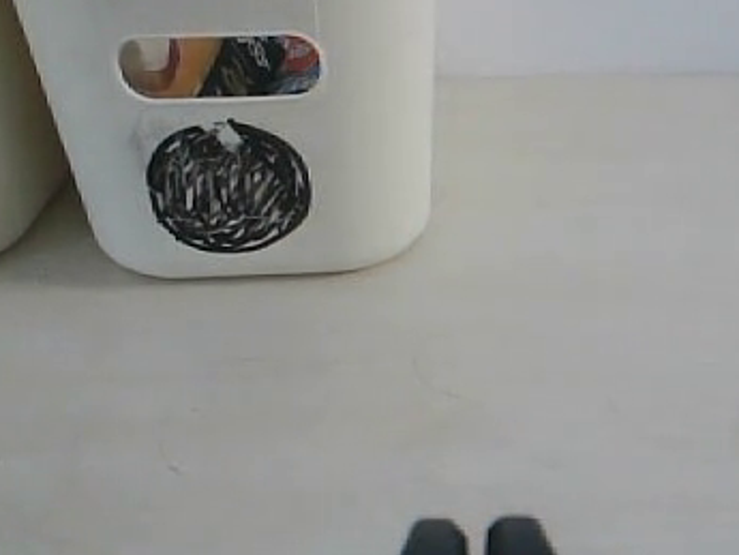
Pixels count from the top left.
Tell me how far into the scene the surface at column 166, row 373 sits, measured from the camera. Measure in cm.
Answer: It's 44.2 cm away.
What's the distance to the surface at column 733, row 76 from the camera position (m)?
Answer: That's 0.652 m.
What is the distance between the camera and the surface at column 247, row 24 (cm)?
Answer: The surface at column 247, row 24 sits about 41.2 cm away.
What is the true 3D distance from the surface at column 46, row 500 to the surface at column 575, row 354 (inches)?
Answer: Around 8.2 in.
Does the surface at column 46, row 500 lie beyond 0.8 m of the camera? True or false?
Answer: false
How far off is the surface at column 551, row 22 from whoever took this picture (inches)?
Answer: Maybe 25.4 in.
